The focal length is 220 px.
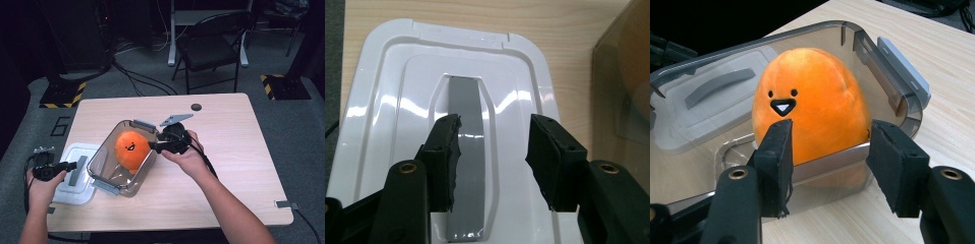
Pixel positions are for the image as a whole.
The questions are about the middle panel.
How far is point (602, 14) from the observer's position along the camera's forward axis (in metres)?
0.294

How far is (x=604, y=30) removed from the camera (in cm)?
28.2

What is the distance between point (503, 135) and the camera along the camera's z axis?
0.186m

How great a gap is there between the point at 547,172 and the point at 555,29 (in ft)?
0.731

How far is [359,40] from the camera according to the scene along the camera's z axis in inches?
7.47

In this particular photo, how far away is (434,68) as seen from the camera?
0.193m

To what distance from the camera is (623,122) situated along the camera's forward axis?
0.224 meters

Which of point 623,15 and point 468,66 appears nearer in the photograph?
point 468,66

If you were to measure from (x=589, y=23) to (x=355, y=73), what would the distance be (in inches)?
10.65

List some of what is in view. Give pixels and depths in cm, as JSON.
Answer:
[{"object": "grey handle strip", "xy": [466, 156], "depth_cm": 15.1}]

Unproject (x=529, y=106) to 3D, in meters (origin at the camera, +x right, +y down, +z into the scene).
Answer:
(0.038, -0.014, 0.204)

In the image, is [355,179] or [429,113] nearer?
[355,179]

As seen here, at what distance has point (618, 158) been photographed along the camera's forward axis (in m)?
0.209

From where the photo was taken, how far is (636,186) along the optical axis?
65 mm

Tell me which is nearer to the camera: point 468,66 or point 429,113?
point 429,113

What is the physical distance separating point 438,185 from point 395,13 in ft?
0.654

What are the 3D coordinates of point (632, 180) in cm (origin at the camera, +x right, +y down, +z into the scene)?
(4.3, 1.7, 6.7)

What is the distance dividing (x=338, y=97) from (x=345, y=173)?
2.467 feet
